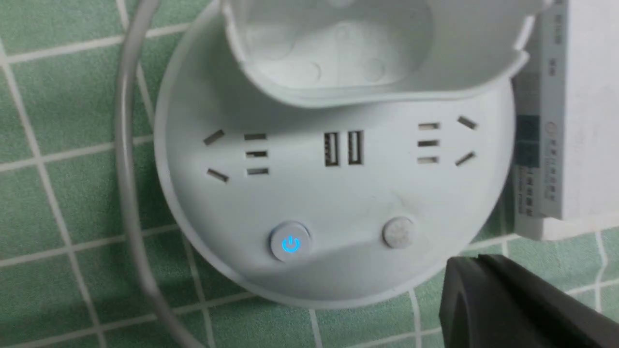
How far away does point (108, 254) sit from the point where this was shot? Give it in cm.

approximately 19 cm

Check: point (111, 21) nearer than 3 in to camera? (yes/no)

no

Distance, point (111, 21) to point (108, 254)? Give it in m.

approximately 0.10 m

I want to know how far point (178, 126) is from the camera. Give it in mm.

approximately 151 mm

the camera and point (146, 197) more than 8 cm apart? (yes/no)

yes

